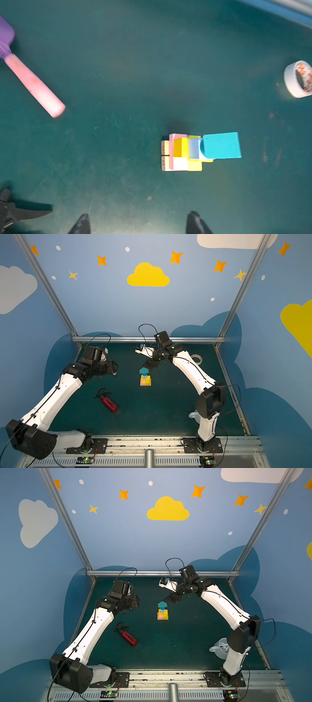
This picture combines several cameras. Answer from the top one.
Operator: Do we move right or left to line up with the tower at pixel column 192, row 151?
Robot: right
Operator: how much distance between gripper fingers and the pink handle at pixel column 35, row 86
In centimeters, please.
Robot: 24.9
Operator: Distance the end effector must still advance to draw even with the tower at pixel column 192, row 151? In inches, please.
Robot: 7.0
